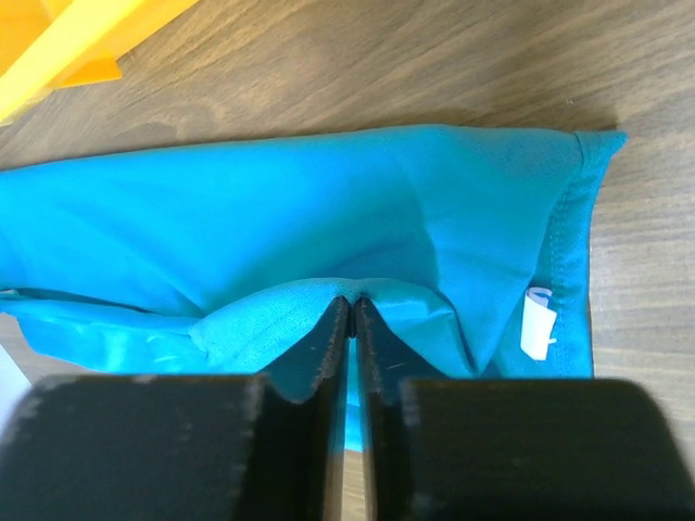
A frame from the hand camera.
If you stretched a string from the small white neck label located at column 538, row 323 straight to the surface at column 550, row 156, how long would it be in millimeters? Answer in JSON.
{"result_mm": 65}
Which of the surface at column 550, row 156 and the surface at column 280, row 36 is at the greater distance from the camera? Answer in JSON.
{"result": "surface at column 280, row 36"}
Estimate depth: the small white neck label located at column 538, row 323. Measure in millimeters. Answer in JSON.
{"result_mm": 164}
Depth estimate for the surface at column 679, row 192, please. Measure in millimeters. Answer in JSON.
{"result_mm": 130}
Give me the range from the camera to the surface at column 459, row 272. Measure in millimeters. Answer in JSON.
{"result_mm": 176}
